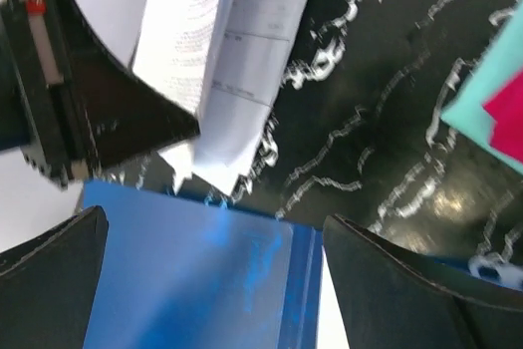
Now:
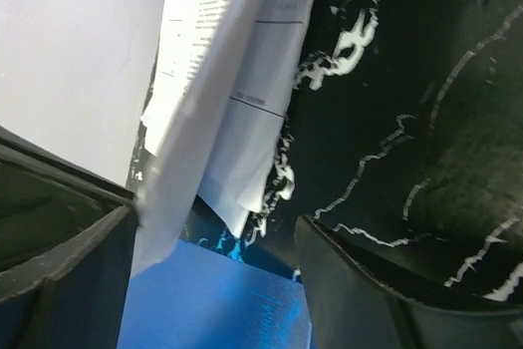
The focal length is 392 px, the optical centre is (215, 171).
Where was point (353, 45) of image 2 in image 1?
[326, 60]
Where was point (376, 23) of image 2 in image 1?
[343, 48]
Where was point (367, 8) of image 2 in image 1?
[337, 37]
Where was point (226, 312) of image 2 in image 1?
[214, 255]
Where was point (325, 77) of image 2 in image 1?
[305, 81]
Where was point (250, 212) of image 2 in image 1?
[240, 176]
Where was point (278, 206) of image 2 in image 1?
[264, 171]
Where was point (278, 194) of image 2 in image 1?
[264, 162]
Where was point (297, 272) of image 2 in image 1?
[279, 214]
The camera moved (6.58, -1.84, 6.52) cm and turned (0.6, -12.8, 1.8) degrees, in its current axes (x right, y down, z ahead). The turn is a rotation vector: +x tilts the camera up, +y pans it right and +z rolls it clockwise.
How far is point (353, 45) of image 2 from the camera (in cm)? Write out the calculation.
Match in image 1: (326, 60)
Lens distortion: small
With the camera's turn undone = (326, 60) rotated by (-0.6, 12.8, -1.8) degrees = (424, 49)
Disparity in x = 424 − 353 = 71 px
Pixels from centre = 424 − 215 = 209 px
Depth = (focal length × move right − pixels from centre × move ahead) ÷ disparity = (392 × 6.58 − 209 × 6.52) ÷ 71 = (2579.36 − 1362.68) ÷ 71 = 1216.68 ÷ 71 = 17.1 cm
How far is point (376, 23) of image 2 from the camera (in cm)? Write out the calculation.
Match in image 1: (343, 48)
Lens distortion: small
With the camera's turn undone = (343, 48) rotated by (-0.6, 12.8, -1.8) degrees = (444, 34)
Disparity in x = 444 − 376 = 68 px
Pixels from centre = 444 − 215 = 229 px
Depth = (focal length × move right − pixels from centre × move ahead) ÷ disparity = (392 × 6.58 − 229 × 6.52) ÷ 68 = (2579.36 − 1493.08) ÷ 68 = 1086.28 ÷ 68 = 16.0 cm
